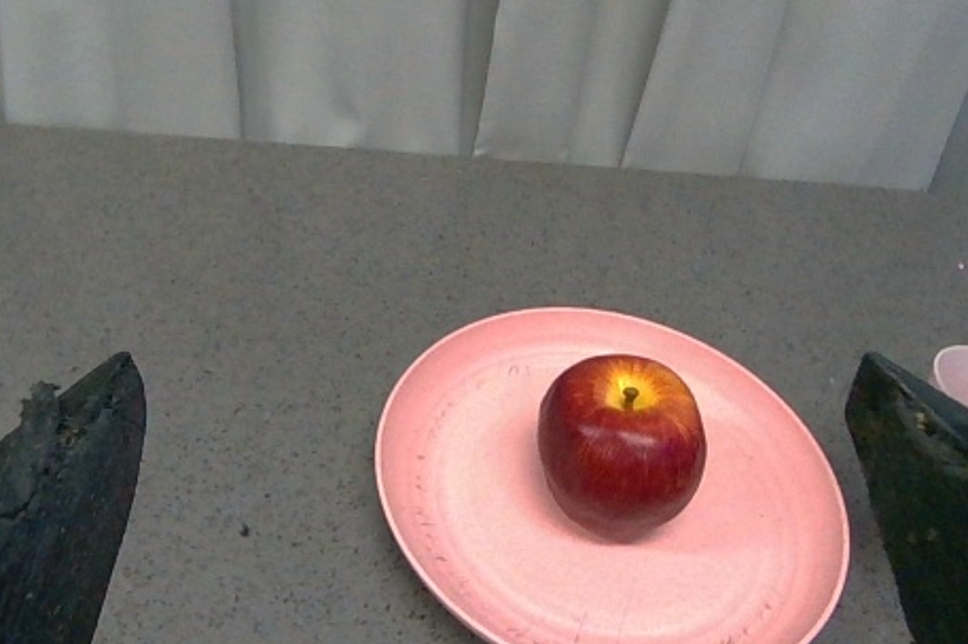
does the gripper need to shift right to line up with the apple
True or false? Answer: true
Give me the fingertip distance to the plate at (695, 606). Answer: 33.4 centimetres
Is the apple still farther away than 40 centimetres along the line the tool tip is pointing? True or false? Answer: false
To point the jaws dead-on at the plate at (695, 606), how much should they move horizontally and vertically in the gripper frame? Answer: 11.8 centimetres to the right; 26.8 centimetres down
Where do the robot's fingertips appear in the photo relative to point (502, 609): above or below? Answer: above
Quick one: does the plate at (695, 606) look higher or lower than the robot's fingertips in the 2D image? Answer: lower
